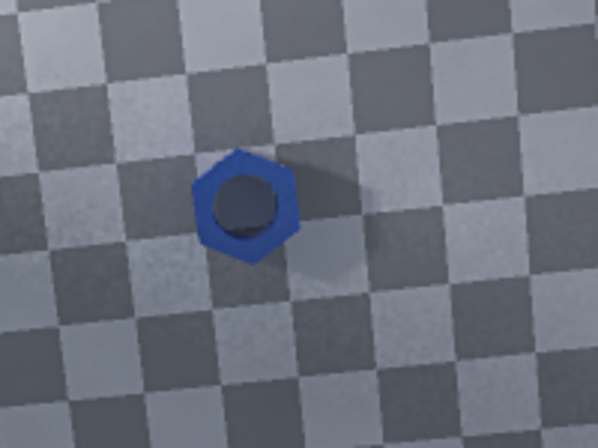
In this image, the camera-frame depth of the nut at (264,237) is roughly 350 mm.
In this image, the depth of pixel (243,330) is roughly 369 mm.
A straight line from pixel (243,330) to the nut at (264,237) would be 37 mm long.
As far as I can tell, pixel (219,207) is 365 mm from the camera.
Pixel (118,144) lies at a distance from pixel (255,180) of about 46 mm.
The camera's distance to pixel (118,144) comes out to 360 mm.
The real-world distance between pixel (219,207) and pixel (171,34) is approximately 58 mm.
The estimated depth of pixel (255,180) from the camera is 365 mm.
